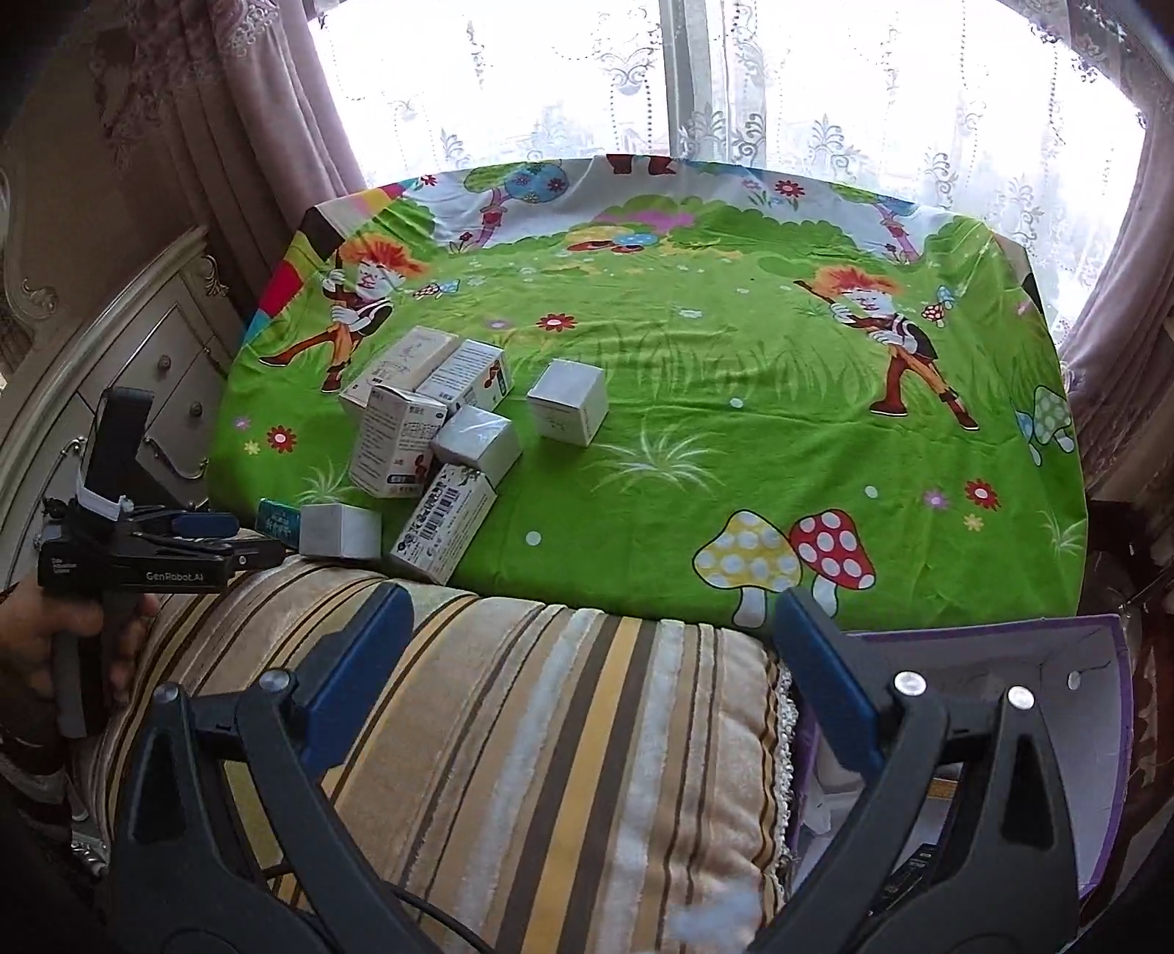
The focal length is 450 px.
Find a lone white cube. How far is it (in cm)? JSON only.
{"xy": [569, 401], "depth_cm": 29.1}
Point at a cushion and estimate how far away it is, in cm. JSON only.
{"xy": [551, 734], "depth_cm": 14.7}
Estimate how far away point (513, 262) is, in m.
0.522
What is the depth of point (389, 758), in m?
0.129
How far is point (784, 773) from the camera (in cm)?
15.6
